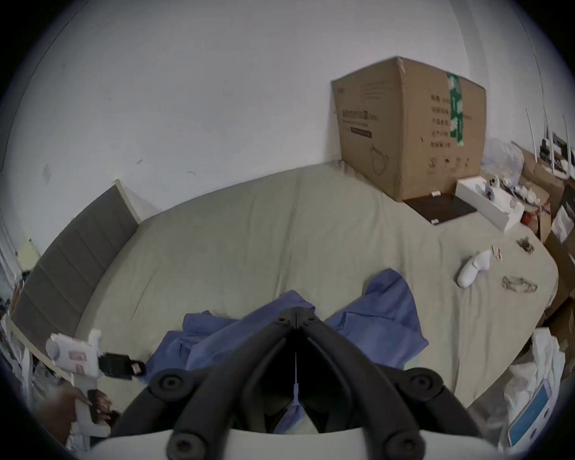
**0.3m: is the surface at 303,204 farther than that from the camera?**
Yes.

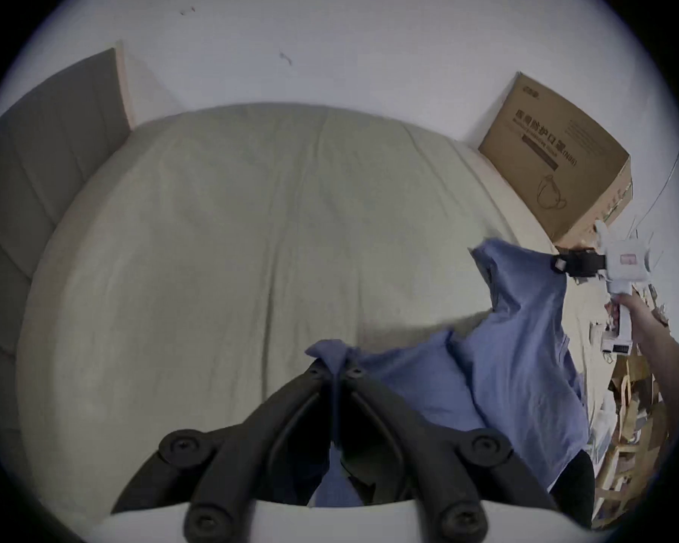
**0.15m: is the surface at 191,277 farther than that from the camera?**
Yes.

